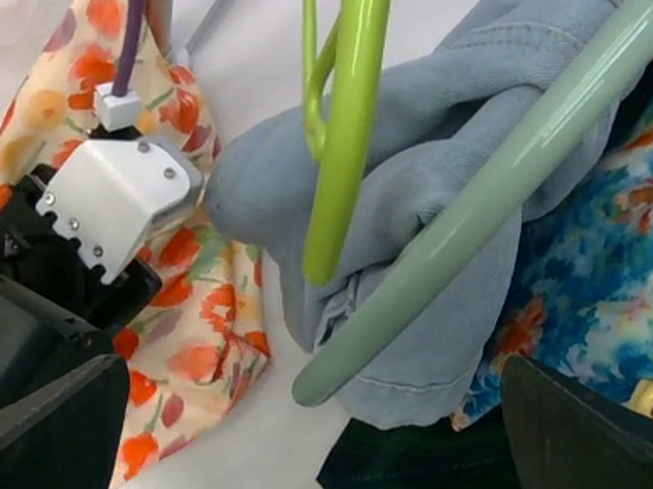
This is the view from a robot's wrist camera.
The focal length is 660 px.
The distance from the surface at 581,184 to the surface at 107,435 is 0.211 m.
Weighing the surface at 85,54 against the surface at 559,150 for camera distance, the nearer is the surface at 559,150.
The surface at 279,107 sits 0.548 m from the camera.
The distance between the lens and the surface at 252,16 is 0.569 m.
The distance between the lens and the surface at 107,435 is 0.134 m.
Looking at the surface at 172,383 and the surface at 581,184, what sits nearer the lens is the surface at 581,184.
